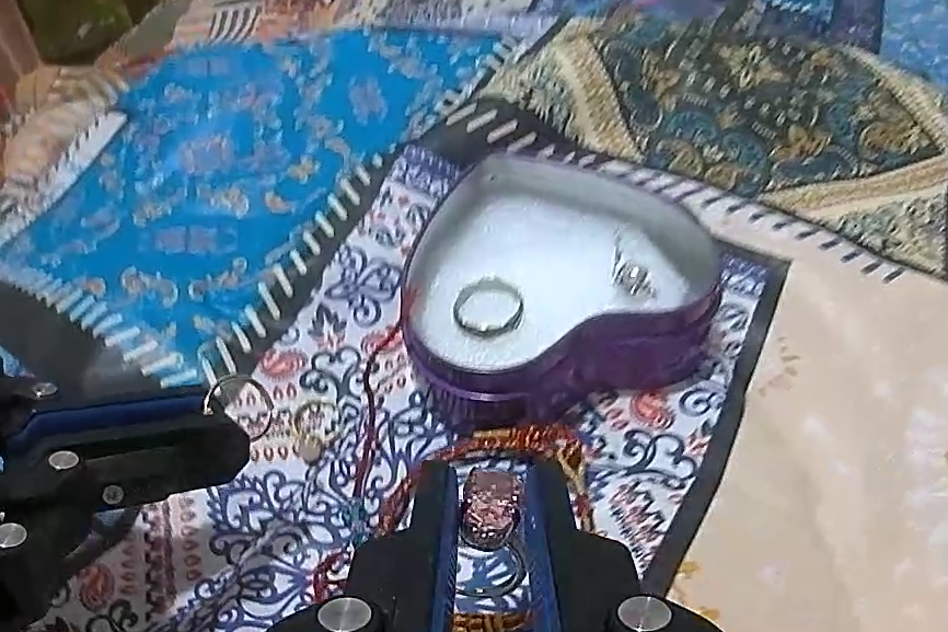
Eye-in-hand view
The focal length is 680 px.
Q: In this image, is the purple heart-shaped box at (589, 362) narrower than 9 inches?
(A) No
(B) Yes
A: (B) Yes
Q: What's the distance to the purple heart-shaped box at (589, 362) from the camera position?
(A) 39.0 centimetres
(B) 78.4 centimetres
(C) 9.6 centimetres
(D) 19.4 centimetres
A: (D) 19.4 centimetres
